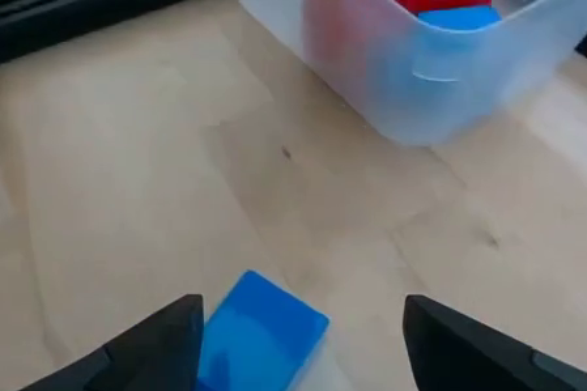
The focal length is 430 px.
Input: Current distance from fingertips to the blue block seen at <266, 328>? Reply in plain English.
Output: My estimate: 2.7 centimeters.
